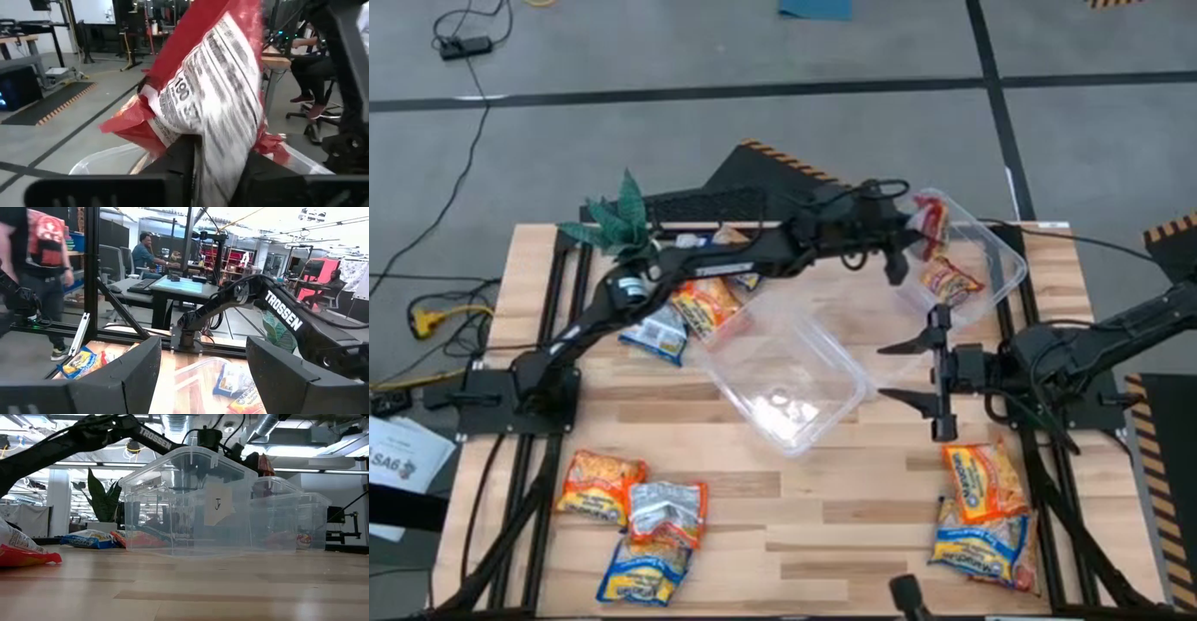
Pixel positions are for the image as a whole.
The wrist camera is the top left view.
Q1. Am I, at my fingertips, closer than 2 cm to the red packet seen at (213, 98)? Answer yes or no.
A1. no

